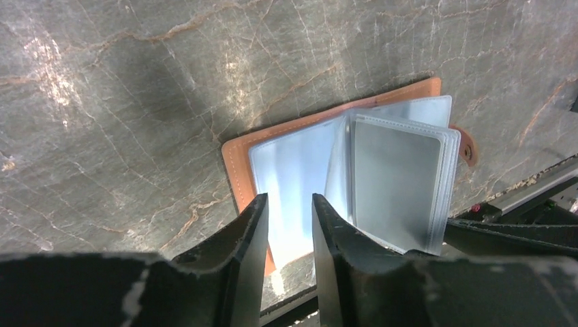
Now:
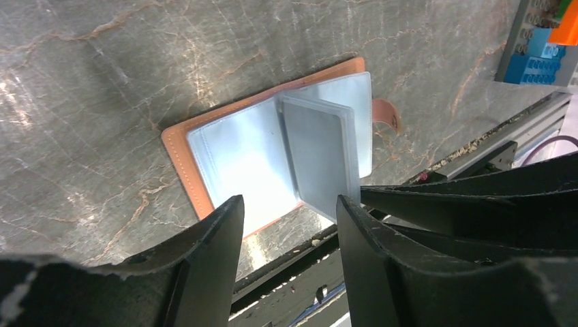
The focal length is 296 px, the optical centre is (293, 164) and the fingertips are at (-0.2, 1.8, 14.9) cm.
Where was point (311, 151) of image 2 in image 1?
[385, 175]
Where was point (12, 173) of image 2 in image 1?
[68, 177]
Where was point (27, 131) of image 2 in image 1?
[88, 135]
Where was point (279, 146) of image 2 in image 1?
[340, 168]
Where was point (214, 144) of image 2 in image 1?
[275, 161]
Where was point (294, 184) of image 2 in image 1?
[350, 208]
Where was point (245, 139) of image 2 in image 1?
[307, 159]
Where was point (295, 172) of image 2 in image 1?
[354, 196]
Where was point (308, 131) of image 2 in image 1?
[387, 154]
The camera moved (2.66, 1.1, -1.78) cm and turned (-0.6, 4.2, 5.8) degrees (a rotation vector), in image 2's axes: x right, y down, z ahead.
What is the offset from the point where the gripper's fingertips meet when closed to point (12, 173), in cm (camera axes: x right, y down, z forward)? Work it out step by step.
In image 1: (68, 177)
Lens distortion: small
With the camera's turn undone = (68, 177) rotated by (0.6, -4.2, -5.8) degrees = (34, 200)
Disparity in y = 200 - 173 = 27 px
Pixels from centre = 200 - 164 = 36 px
Depth = (focal length × move down - pixels from centre × move ahead) / disparity = (296 × 1.1 - 36 × (-1.78)) / 27 = (325.6 - (-64.08)) / 27 = 389.68 / 27 = 14.4 cm
Right of the camera = (x - centre x) × depth / focal length = (12 - 293) × 14.4 / 296 = -13.7 cm
Down from the camera = (y - centre y) × depth / focal length = (173 - 164) × 14.4 / 296 = 0.4 cm
From the fingertips = (right, down, depth) - fingertips = (-13.7, 0.4, 14.4) - (-0.2, 1.8, 14.9) = (-13.5, -1.4, -0.5) cm
Would closing now pinch that exact spot? no
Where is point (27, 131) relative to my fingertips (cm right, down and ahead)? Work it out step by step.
In image 1: (88, 135)
Lens distortion: small
With the camera's turn undone = (88, 135) rotated by (0.6, -4.2, -5.8) degrees = (52, 153)
Disparity in x = 52 - 27 = 25 px
Pixels from centre = 52 - 293 = -241 px
Depth = (focal length × move right - pixels from centre × move ahead) / disparity = (296 × 2.66 - (-241) × (-1.78)) / 25 = (787.36 - 428.98) / 25 = 358.38 / 25 = 14.3 cm
Right of the camera = (x - centre x) × depth / focal length = (27 - 293) × 14.3 / 296 = -12.9 cm
Down from the camera = (y - centre y) × depth / focal length = (131 - 164) × 14.3 / 296 = -1.6 cm
From the fingertips = (right, down, depth) - fingertips = (-12.9, -1.6, 14.3) - (-0.2, 1.8, 14.9) = (-12.7, -3.4, -0.6) cm
Would closing now pinch that exact spot? no
